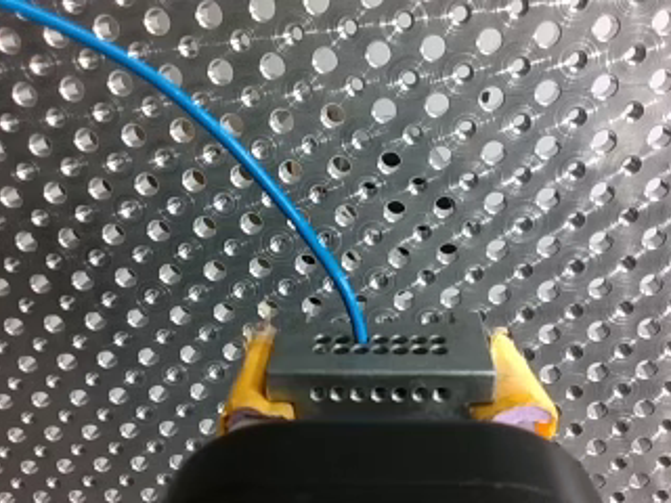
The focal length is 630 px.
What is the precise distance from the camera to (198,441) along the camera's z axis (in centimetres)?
31.2

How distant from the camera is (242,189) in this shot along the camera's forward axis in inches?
10.23

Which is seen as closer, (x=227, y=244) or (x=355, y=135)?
(x=355, y=135)

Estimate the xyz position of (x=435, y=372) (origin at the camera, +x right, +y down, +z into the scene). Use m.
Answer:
(0.018, 0.021, 0.110)

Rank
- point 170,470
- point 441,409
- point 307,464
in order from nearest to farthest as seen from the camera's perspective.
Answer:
1. point 307,464
2. point 441,409
3. point 170,470

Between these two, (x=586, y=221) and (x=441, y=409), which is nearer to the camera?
(x=441, y=409)

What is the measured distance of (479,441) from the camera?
8.0 centimetres

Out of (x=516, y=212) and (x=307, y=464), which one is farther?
(x=516, y=212)

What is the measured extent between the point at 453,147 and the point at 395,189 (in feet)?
0.092

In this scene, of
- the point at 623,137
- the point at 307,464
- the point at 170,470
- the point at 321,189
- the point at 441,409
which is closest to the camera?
the point at 307,464

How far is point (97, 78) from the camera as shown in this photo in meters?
0.251

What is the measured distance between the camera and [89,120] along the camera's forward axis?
0.258 metres

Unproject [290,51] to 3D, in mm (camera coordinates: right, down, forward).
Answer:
(-17, -74, 238)

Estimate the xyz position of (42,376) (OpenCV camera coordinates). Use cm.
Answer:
(-13.9, 6.0, 30.9)

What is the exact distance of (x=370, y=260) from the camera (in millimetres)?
264

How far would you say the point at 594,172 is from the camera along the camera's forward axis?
23.8 centimetres

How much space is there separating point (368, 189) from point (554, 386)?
0.121 m

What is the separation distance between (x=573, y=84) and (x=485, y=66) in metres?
0.033

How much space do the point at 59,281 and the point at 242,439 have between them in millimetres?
232

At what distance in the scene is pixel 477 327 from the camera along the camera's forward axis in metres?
0.122

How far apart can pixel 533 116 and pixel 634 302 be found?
0.090m

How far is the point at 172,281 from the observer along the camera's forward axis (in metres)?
0.281

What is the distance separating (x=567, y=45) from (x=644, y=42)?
0.027m
